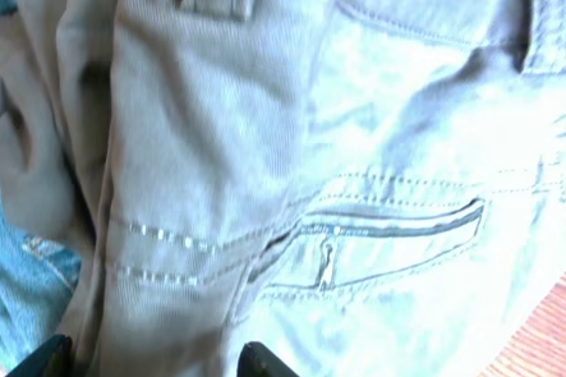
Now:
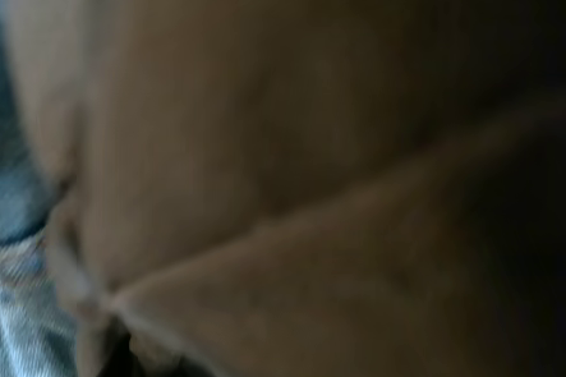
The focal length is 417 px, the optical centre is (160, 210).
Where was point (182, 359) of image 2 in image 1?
on the gripper
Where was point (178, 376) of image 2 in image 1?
on the gripper
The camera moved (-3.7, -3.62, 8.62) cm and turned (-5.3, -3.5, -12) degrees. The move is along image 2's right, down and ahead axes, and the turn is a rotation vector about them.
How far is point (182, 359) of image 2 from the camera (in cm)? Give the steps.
In image 1: it moves with the camera, so can't triangulate
Depth by eye ≈ 8.0 cm
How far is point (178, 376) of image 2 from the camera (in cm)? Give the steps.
In image 1: it moves with the camera, so can't triangulate
Depth by eye ≈ 7.4 cm
